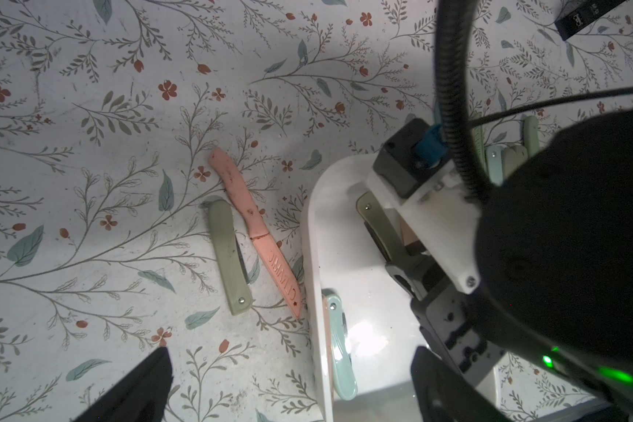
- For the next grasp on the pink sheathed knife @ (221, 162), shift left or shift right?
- Left
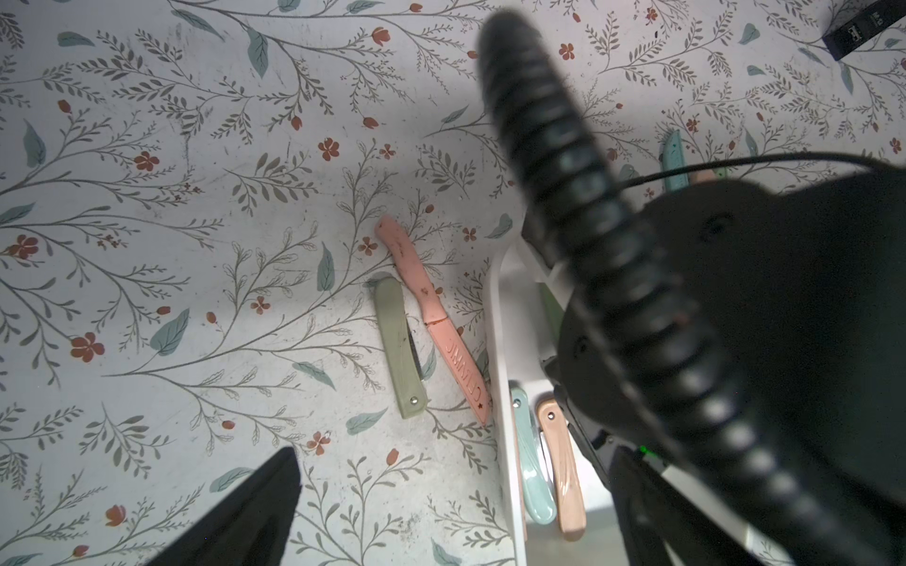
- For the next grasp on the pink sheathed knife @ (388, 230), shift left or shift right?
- Left
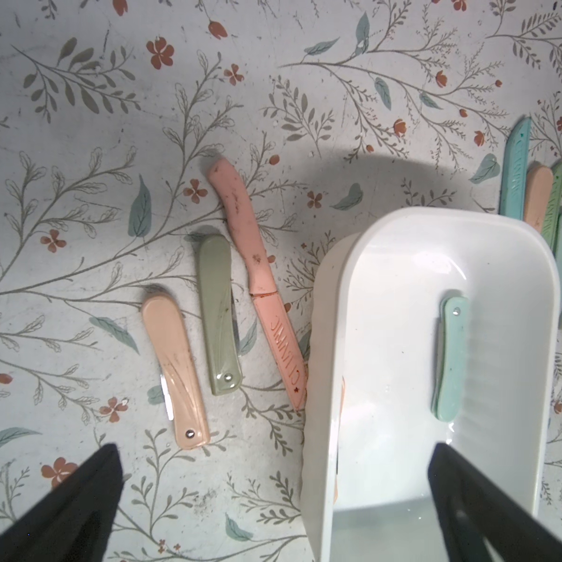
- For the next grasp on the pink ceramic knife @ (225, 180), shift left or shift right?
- Left
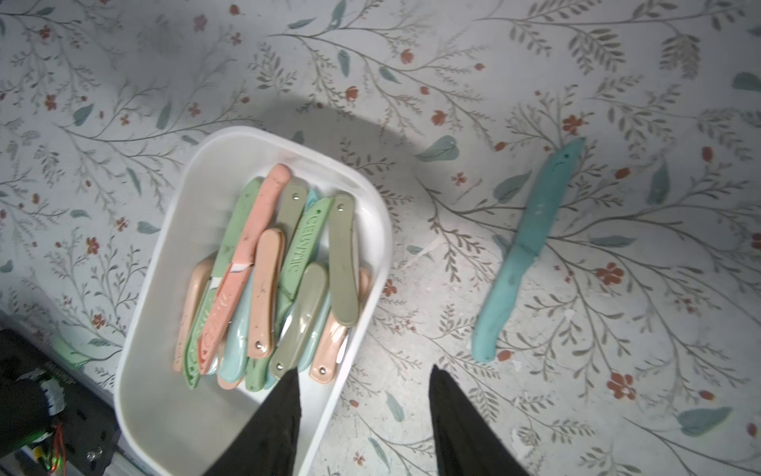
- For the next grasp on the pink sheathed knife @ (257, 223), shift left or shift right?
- Left
